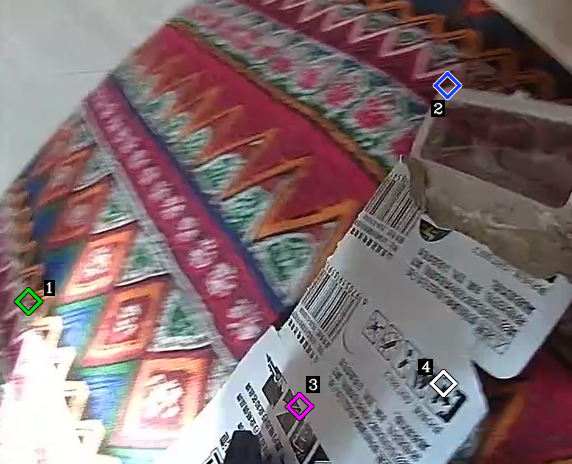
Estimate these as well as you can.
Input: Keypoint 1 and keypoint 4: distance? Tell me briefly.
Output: Looks like 8.0 in.
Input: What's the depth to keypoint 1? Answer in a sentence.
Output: The camera is 8.5 in from keypoint 1.
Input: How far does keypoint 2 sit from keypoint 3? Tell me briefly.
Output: roughly 4.5 in
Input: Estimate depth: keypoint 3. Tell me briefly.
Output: Looks like 4.6 in.
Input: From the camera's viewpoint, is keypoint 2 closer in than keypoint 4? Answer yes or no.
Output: No.
